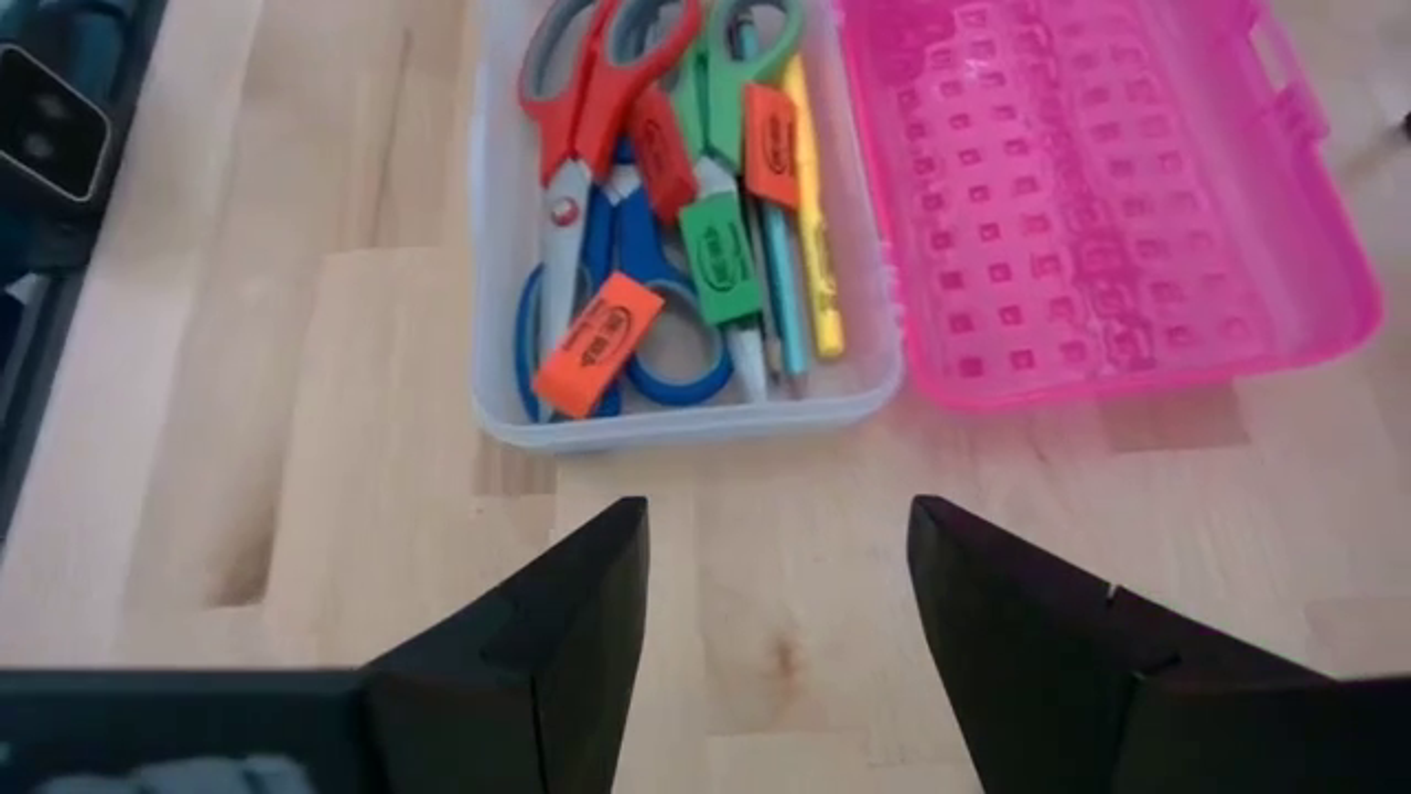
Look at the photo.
- Reading the photo row by row from the bottom, which of the red-handled scissors located at [580, 109] or the orange eraser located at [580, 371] would you reach first?
[A] the orange eraser [B] the red-handled scissors
- A
- Looking from the bottom of the picture upward, is the orange eraser seen later than the blue-handled scissors located at [620, 232]?
[A] yes [B] no
- B
